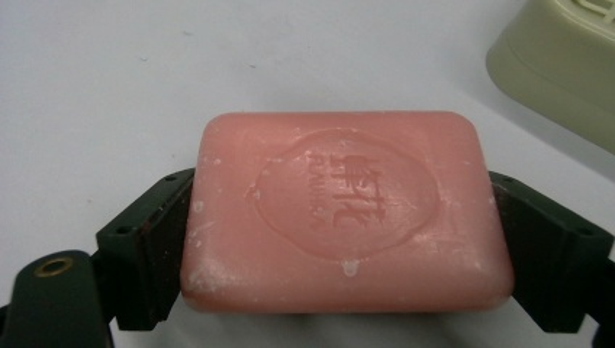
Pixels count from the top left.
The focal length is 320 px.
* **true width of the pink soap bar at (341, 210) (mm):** 47
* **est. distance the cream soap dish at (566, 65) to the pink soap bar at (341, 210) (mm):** 96
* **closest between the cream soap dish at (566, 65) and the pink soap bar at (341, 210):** pink soap bar
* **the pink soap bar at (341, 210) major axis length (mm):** 70
